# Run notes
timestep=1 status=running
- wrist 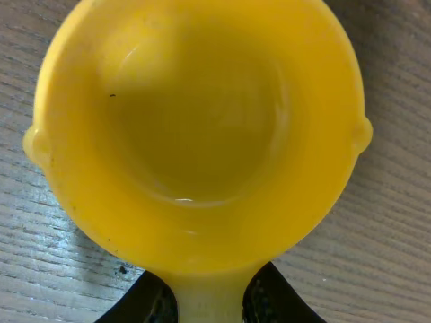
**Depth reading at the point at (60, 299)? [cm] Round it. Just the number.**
9

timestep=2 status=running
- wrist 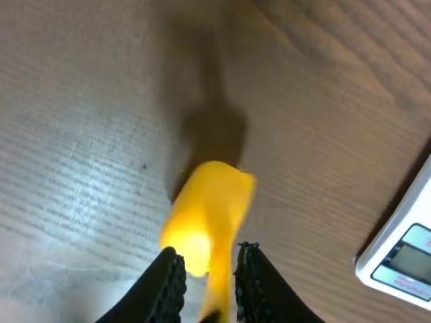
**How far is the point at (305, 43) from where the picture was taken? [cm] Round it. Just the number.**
18

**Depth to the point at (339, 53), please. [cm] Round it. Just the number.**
19

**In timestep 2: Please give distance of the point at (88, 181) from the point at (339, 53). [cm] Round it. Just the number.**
18

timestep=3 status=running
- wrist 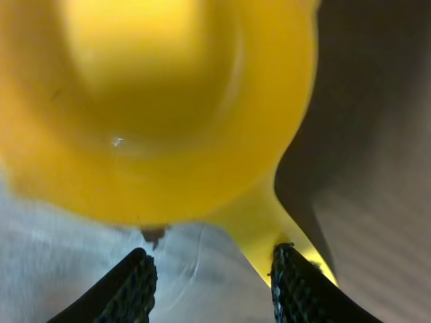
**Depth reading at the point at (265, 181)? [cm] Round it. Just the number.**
10

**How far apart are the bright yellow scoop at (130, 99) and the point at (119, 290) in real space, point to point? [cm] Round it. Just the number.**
5

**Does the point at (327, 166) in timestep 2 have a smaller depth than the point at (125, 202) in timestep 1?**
no

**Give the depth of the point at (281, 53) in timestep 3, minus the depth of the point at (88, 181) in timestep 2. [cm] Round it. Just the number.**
-10

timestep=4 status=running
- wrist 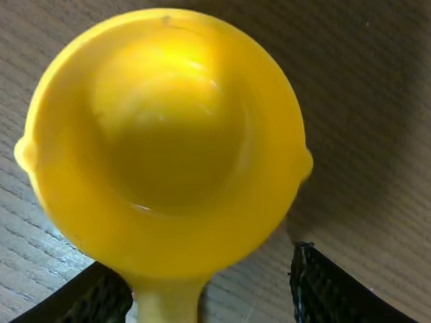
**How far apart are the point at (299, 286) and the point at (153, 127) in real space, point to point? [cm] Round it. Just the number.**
7

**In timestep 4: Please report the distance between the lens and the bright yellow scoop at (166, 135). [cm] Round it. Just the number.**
9

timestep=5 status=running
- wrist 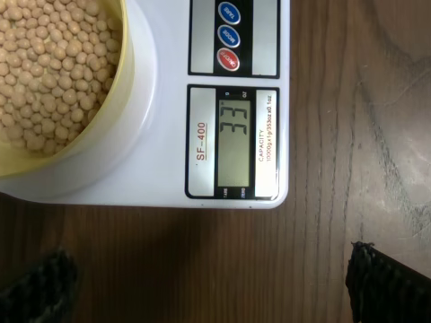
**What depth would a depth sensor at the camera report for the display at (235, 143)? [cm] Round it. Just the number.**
17

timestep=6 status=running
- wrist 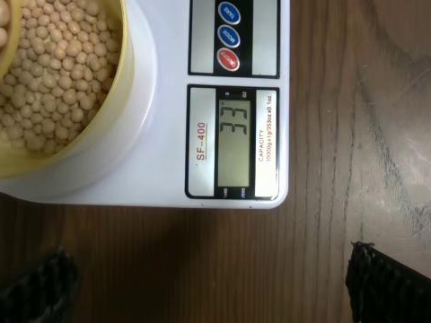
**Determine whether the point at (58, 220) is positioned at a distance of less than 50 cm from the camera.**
yes

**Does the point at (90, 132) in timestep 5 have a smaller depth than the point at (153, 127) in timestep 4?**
no

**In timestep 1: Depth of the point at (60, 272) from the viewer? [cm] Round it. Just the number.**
9

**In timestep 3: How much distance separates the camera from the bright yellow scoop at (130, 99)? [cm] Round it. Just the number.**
8

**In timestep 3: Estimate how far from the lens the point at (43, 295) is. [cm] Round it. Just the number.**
11

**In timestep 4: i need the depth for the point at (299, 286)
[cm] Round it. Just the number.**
10

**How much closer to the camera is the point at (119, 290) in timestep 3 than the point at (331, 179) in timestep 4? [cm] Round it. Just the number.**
4

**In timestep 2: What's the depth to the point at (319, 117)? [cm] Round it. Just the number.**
20

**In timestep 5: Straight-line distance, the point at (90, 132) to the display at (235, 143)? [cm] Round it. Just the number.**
8

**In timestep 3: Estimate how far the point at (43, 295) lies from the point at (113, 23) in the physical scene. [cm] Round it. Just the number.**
10

